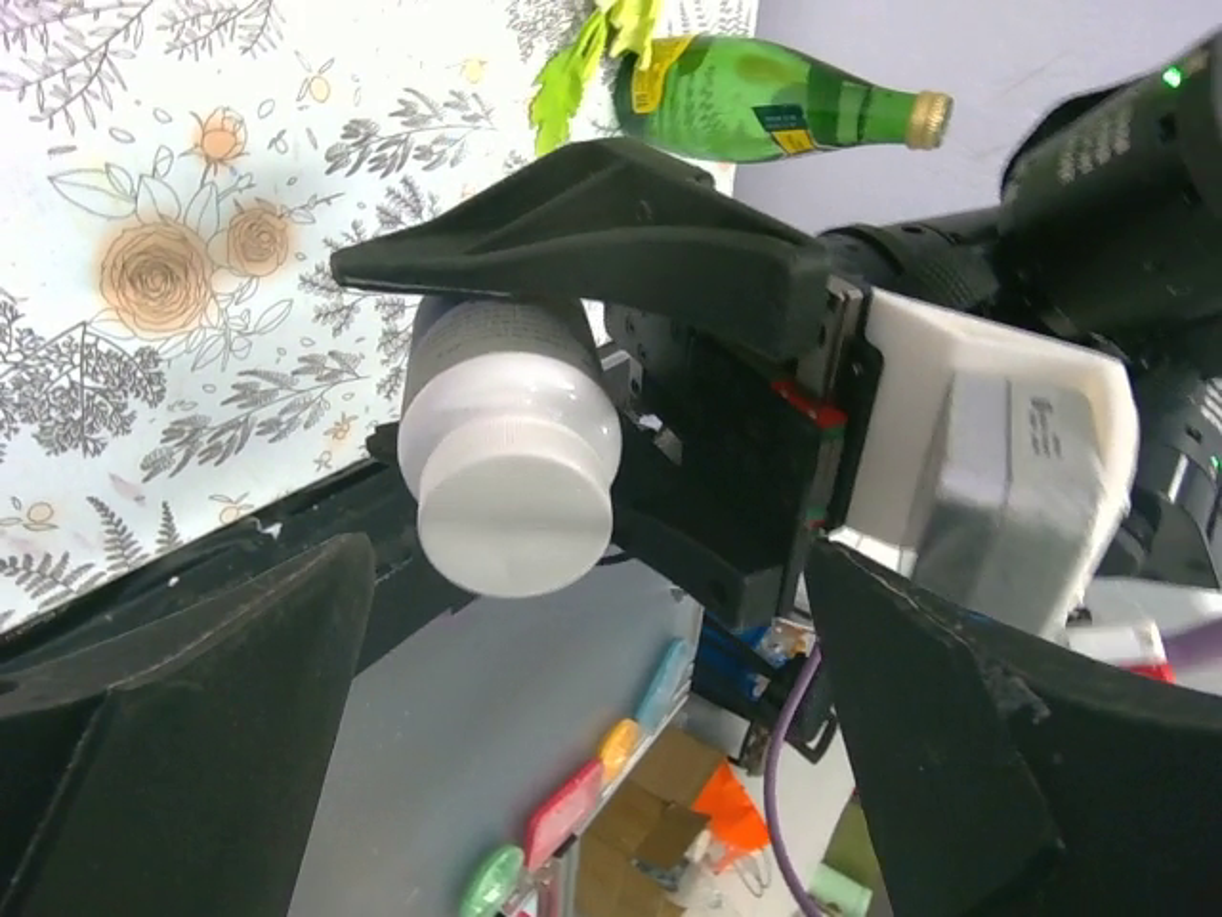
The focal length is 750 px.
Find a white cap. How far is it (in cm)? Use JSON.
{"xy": [516, 491], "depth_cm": 14.4}
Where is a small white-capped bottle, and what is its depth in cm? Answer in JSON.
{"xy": [510, 444], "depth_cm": 14.1}
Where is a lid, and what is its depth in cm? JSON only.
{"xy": [930, 109], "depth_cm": 37.9}
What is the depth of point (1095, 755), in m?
0.064
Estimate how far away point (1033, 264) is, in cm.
18.1
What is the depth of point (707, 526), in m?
0.192
